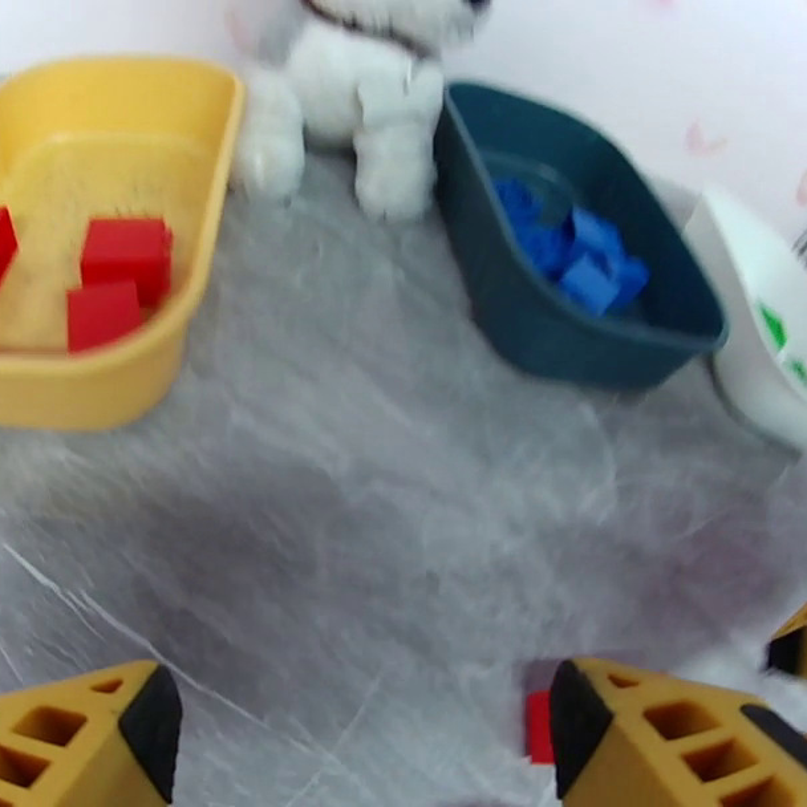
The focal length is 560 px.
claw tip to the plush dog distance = 0.28 m
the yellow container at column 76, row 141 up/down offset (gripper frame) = 0.11 m up
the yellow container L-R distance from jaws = 0.20 m left
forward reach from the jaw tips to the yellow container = 0.29 m
